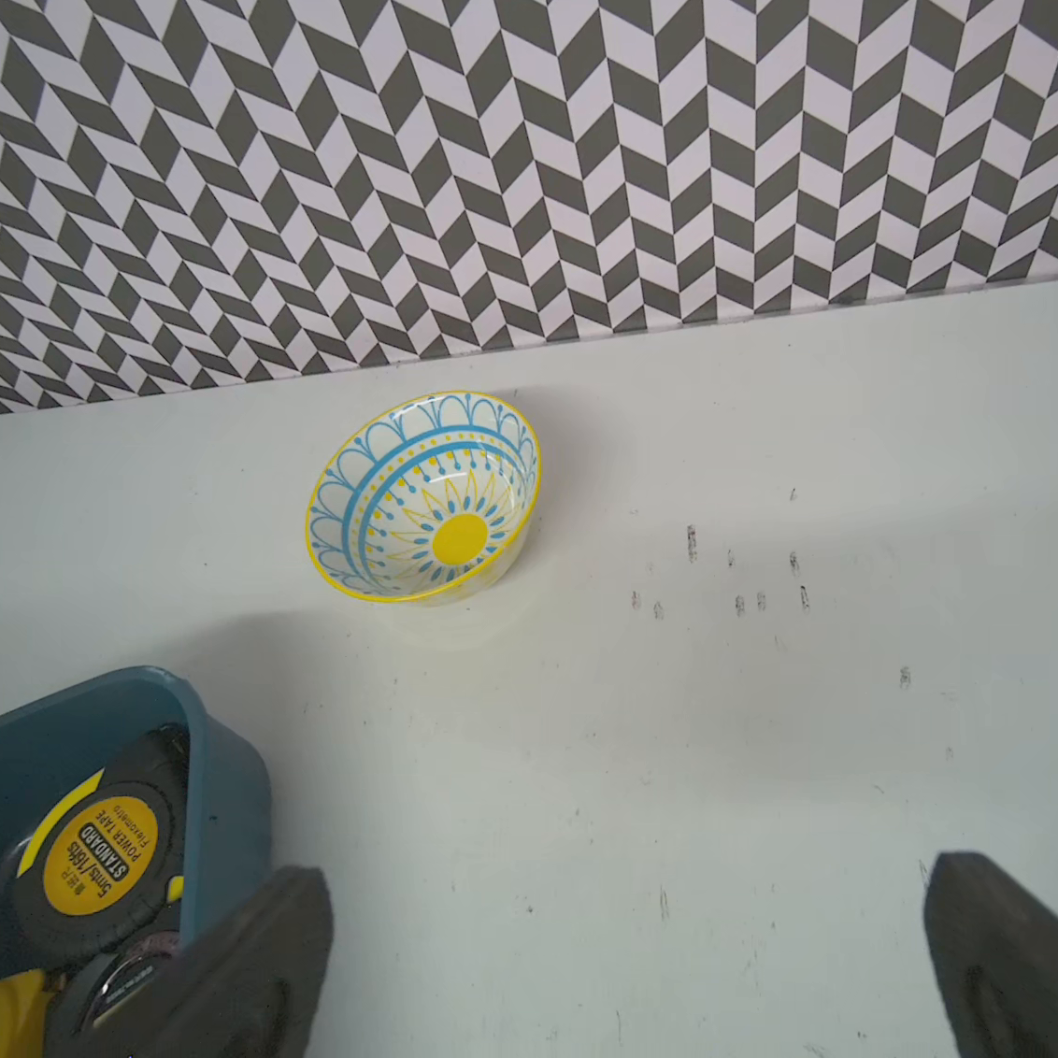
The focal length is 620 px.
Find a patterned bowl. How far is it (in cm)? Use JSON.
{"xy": [425, 500], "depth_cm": 36.2}
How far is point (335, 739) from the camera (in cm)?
30.3
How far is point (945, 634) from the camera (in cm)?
28.0
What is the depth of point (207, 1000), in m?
0.065
